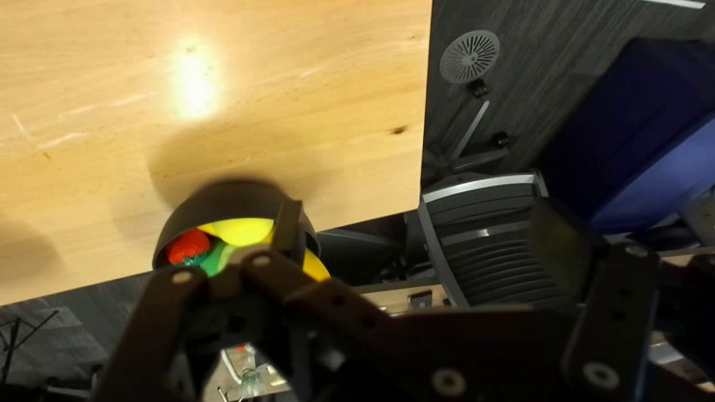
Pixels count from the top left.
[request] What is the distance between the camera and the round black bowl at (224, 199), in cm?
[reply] About 42.5 cm.
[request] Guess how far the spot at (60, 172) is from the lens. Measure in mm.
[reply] It's 377 mm away.
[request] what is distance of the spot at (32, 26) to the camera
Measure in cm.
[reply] Close to 27.7 cm.
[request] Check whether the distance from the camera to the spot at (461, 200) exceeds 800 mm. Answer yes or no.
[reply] yes
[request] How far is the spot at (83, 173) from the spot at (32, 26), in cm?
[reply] Around 14.9 cm.
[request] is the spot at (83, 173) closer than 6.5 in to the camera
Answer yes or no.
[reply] no
